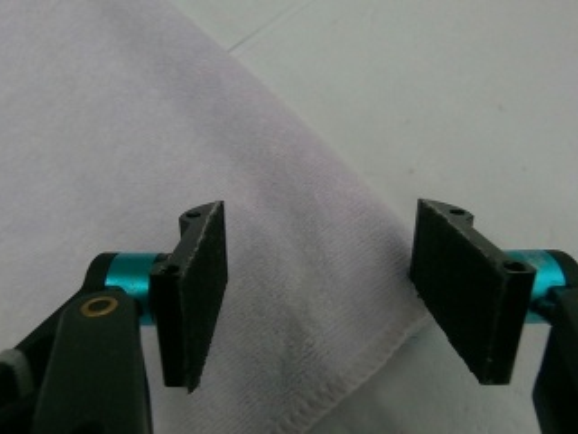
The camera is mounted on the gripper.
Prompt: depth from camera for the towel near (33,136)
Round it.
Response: 14 centimeters

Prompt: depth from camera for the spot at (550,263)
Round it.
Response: 8 centimeters

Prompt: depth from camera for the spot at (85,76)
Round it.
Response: 15 centimeters

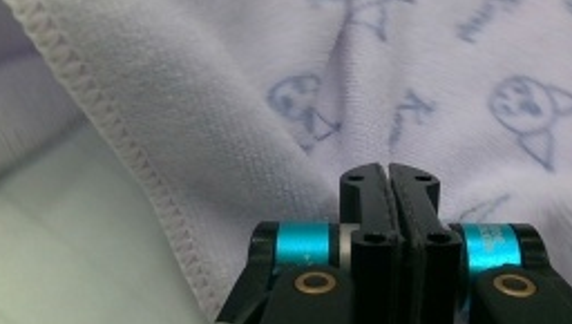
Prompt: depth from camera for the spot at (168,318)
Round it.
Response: 10 centimeters

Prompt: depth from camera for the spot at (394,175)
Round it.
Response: 10 centimeters

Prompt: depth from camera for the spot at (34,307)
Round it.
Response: 11 centimeters

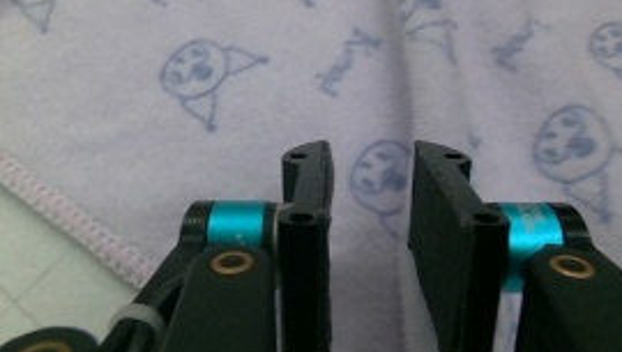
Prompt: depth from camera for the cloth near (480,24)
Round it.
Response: 15 centimeters

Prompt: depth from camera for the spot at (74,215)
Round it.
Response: 12 centimeters

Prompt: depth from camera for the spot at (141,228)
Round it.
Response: 12 centimeters

